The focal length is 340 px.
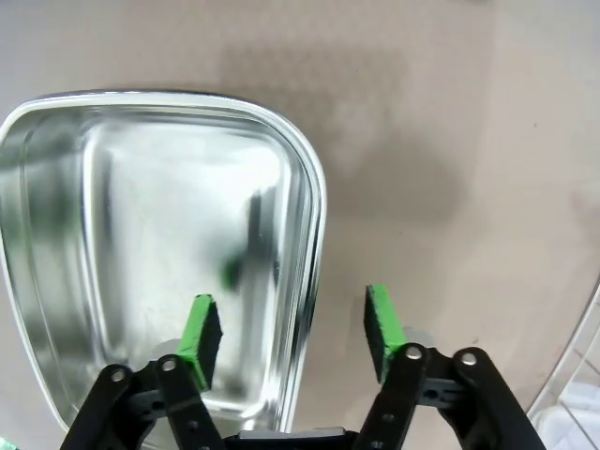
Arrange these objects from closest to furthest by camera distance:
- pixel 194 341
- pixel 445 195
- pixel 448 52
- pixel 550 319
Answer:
pixel 194 341, pixel 448 52, pixel 445 195, pixel 550 319

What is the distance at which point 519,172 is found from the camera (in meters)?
0.14

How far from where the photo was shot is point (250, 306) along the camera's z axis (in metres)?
0.17

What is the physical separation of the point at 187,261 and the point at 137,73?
94 millimetres

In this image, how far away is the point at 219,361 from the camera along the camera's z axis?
0.590ft

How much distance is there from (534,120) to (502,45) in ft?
0.13

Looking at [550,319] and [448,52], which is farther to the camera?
[550,319]

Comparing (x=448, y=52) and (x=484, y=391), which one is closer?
(x=484, y=391)

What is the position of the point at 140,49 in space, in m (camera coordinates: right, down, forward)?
(-0.073, -0.084, 0.129)

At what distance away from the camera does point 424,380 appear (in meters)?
0.09

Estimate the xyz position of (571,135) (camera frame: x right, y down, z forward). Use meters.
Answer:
(0.143, -0.051, 0.133)

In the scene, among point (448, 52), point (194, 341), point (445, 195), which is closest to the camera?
point (194, 341)

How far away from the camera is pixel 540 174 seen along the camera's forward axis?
0.14 m

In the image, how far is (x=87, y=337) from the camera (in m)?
0.17

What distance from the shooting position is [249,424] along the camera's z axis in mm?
186

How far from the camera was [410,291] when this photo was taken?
164 mm

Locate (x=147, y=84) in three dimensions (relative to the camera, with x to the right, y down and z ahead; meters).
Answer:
(-0.069, -0.067, 0.134)

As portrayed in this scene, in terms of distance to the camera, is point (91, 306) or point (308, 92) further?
point (91, 306)

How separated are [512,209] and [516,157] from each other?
0.085 feet

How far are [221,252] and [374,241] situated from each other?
72mm

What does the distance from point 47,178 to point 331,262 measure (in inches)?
5.94

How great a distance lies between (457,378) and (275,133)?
0.372ft

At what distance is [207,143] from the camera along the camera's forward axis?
0.469 ft
